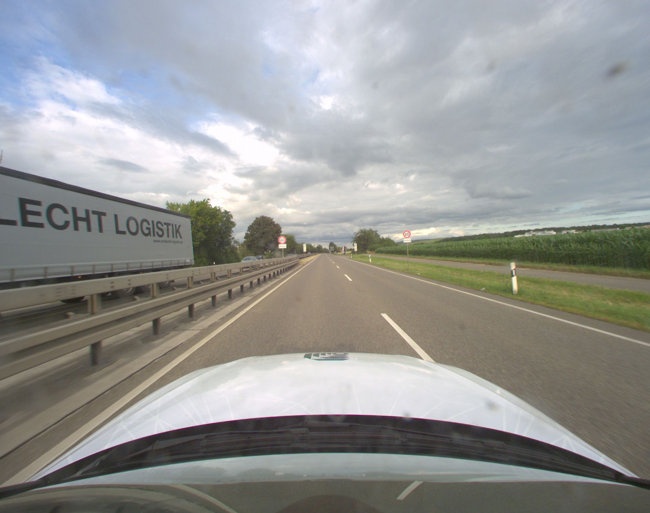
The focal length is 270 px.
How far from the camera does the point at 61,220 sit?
26.7 ft

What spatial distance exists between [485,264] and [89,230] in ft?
83.0

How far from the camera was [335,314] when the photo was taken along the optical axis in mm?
6607

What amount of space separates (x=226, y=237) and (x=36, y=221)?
4108 cm

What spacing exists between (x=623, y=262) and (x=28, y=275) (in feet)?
76.5

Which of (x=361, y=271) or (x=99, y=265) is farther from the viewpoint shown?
(x=361, y=271)

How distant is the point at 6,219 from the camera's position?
266 inches

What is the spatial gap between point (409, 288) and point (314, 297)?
4235 millimetres

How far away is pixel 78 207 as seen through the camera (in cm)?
876

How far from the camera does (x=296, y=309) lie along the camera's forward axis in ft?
23.9

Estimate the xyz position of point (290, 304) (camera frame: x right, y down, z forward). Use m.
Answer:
(-1.03, 1.38, 7.99)

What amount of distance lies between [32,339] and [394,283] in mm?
11798

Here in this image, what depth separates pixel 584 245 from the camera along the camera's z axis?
15515 mm

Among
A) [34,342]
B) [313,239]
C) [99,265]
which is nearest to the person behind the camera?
[34,342]

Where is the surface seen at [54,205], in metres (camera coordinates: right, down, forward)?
(-8.10, -1.50, 8.00)

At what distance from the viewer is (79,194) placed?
8.84 metres

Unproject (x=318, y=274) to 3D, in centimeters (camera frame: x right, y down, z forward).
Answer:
(-44, 120, 1886)

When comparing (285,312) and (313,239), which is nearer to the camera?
(285,312)

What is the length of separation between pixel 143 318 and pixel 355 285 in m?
9.11

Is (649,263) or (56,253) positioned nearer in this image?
(56,253)

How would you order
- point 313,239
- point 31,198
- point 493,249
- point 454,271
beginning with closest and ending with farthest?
point 31,198 → point 454,271 → point 493,249 → point 313,239

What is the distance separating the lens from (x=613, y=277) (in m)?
12.4

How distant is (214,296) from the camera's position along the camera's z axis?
25.6 feet
